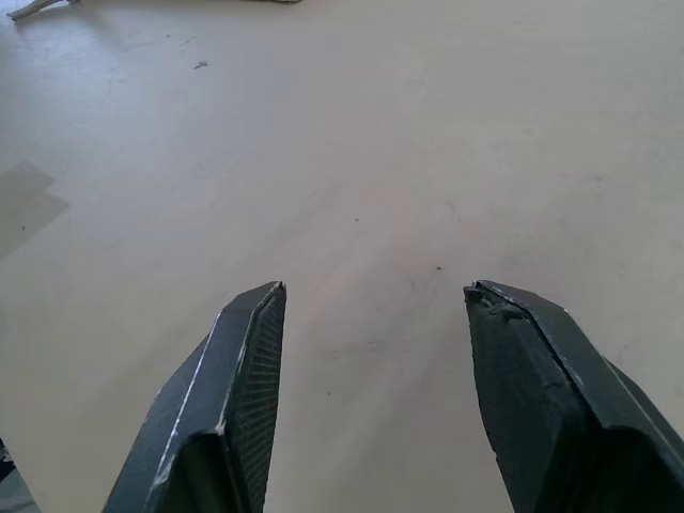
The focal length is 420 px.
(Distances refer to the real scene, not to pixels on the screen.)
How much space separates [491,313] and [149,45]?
0.949ft

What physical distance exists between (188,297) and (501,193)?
12.1 cm

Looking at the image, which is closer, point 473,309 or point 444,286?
point 473,309

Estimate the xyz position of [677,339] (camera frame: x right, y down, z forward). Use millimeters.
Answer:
(93, 23, 113)

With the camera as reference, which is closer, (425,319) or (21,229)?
(425,319)

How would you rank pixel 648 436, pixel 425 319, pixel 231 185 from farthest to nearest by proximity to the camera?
pixel 231 185 → pixel 425 319 → pixel 648 436

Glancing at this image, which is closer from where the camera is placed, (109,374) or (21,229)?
(109,374)

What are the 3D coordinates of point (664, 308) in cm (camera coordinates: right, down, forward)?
(9.4, 1.5, 11.9)

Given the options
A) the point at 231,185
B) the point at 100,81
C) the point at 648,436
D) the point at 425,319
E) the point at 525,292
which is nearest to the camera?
the point at 648,436

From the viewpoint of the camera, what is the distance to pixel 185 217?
0.577 feet

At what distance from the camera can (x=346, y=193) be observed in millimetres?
169

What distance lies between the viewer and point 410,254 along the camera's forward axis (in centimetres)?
14.6

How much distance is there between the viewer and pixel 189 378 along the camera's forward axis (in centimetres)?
6.5

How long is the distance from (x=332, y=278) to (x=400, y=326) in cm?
3.0

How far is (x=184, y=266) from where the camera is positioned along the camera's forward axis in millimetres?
160

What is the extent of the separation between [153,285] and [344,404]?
0.089m

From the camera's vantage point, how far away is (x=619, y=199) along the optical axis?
0.144 m

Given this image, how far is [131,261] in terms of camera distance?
6.55 inches

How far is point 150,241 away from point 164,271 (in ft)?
0.064

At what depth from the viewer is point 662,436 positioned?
5.6 cm

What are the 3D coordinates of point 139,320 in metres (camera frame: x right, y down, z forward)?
(-0.069, 0.023, 0.148)

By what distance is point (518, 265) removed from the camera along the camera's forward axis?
0.135 metres

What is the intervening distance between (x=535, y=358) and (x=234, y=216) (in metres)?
0.132
